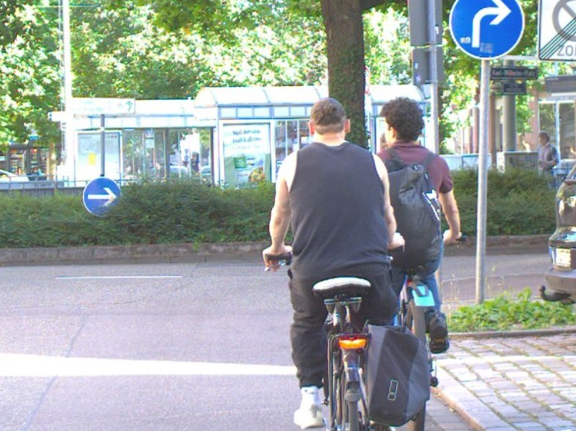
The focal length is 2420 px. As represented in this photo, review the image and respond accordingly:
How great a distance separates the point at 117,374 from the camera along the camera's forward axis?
16.4 metres

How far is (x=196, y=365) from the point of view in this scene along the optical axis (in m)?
17.0

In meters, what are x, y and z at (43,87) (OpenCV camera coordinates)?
(-7.70, -4.00, 76.01)

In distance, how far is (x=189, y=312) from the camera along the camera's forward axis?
22.6m

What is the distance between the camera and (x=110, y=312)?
889 inches

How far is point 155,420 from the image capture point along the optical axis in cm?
1349

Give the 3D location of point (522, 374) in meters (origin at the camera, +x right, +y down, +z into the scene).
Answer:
(1.50, 1.02, 15.60)

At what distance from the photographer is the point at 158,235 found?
35.9 meters

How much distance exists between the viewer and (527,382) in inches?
597

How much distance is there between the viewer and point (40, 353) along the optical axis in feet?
59.4

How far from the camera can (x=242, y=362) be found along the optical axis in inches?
685
